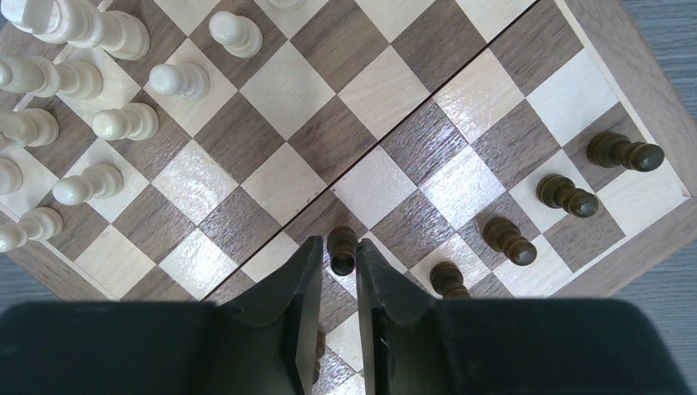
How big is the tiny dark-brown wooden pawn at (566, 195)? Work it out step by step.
Physical size ≈ 2.6 cm
Edge pixels: (538, 185), (597, 207)
Size in pixels = √((597 − 538)² + (207 − 185)²) = 63 px
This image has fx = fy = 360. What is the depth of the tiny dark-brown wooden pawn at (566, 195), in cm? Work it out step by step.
Depth = focal length × physical size / size in pixels = 360 × 2.6 / 63 = 14.9 cm
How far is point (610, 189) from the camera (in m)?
0.17
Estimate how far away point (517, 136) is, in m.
0.16
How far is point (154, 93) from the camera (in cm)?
15.5
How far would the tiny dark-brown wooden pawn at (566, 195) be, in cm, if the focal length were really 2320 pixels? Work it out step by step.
Depth = focal length × physical size / size in pixels = 2320 × 2.6 / 63 = 95.7 cm
